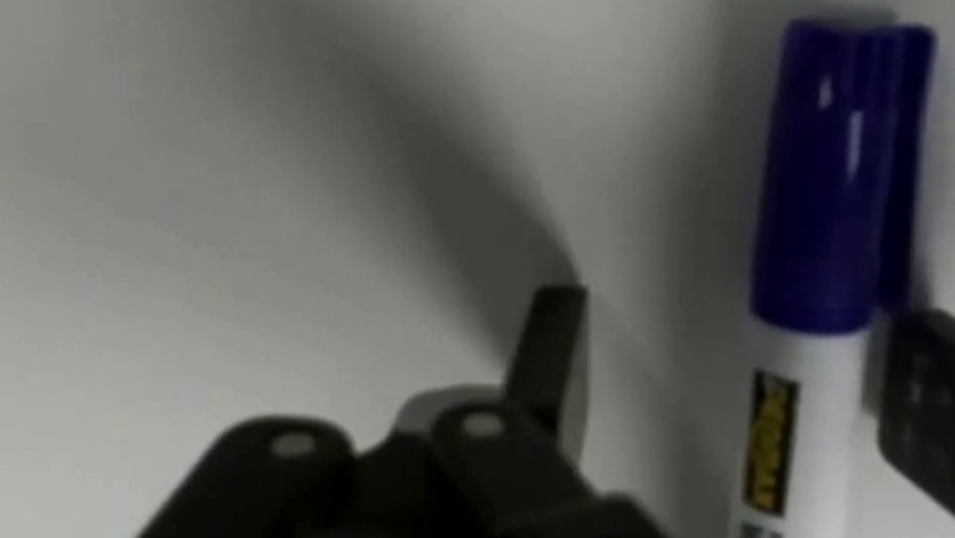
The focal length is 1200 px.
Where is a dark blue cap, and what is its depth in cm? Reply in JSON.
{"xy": [844, 69], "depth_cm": 14.5}
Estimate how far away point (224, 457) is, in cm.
11.7
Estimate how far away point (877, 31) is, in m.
0.146
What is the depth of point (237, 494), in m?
0.111
